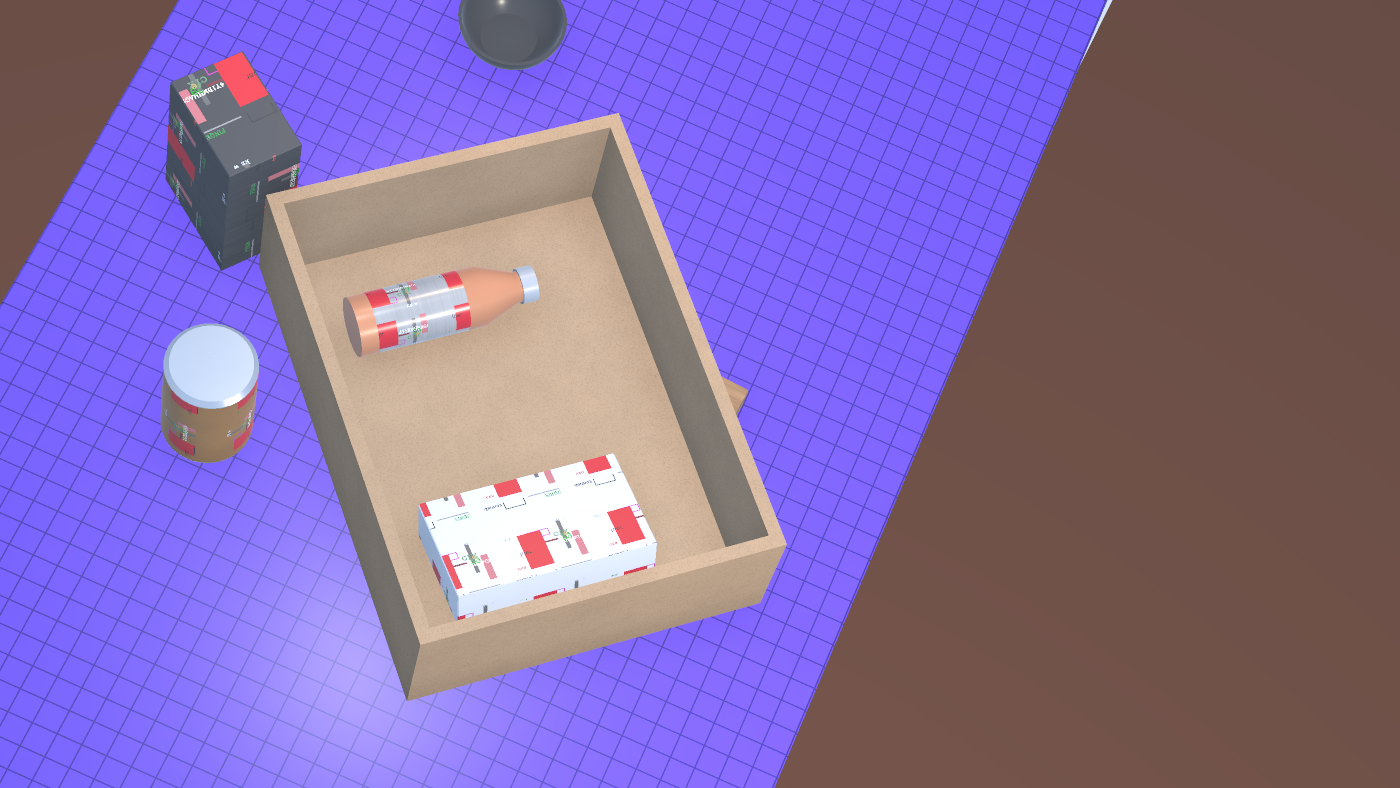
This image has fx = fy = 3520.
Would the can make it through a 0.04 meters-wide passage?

no

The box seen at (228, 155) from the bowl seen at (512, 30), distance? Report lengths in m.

roughly 0.37 meters

